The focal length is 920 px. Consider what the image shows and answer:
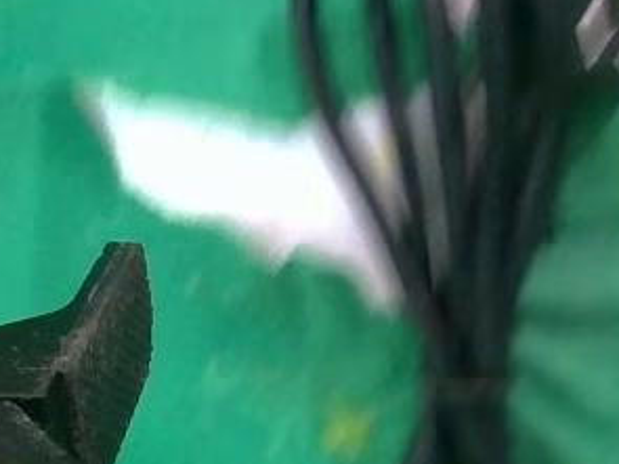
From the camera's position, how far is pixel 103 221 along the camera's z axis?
0.857 feet

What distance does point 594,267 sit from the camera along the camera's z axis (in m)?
0.22

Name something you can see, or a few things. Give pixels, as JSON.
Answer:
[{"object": "power cord", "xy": [454, 234]}]

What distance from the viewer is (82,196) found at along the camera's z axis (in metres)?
0.26

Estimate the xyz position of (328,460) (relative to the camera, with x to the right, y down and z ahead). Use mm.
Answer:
(6, 61, 247)

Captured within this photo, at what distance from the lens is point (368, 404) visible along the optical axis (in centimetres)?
24.2

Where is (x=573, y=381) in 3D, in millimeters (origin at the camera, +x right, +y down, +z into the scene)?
(67, 37, 224)

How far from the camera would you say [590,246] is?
8.70 inches

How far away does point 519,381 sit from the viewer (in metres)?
0.23

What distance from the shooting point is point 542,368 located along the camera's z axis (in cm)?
22.6

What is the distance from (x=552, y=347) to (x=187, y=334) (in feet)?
0.33

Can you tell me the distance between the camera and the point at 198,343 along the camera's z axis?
0.26 m
